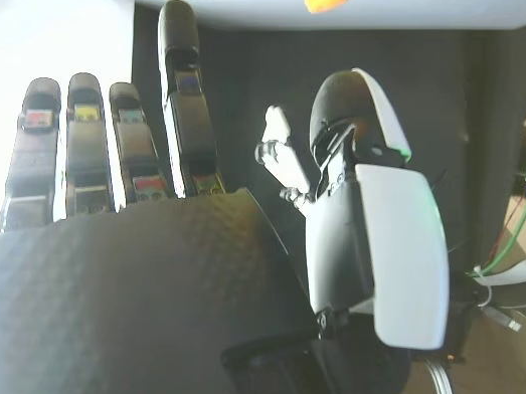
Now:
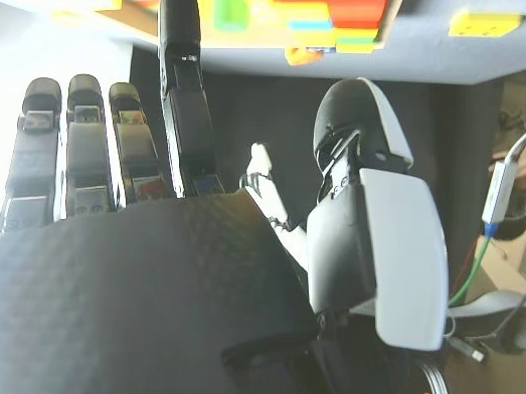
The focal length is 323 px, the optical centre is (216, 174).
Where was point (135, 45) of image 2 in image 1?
[137, 1]
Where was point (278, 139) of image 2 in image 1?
[296, 99]
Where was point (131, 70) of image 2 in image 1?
[135, 29]
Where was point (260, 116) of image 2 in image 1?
[277, 73]
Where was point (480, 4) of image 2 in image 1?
out of view
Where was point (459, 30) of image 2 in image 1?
out of view
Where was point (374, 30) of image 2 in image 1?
out of view
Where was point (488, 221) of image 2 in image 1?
out of view
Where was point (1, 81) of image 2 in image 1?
out of view
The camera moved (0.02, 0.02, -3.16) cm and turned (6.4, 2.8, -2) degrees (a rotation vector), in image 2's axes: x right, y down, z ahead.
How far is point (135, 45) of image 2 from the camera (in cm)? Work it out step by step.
Same point in image 1: (137, 1)
Lens distortion: small
With the camera's turn undone = (137, 1) rotated by (-6.4, -2.8, 2) degrees = (130, 40)
Disparity in x = 130 - 135 = -5 px, too small to triangulate
Depth by eye ≈ 53.4 cm
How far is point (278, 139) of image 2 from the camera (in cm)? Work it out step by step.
Same point in image 1: (296, 99)
Lens distortion: small
With the camera's turn undone = (296, 99) rotated by (-6.4, -2.8, 2) degrees = (280, 139)
Disparity in x = 280 - 278 = 2 px, too small to triangulate
Depth by eye ≈ 76.1 cm
